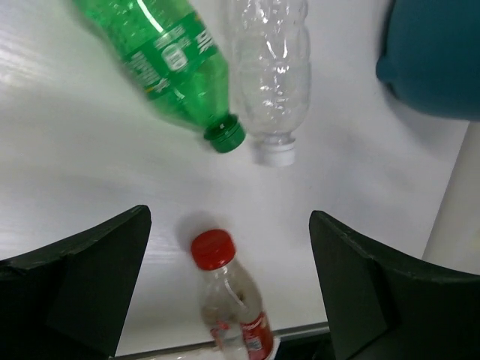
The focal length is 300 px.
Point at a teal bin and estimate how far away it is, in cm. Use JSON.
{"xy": [429, 64], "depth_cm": 32.6}
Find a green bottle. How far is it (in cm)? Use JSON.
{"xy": [162, 40], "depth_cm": 17.1}
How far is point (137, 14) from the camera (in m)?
0.165
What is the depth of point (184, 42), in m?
0.175
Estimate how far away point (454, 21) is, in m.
0.296
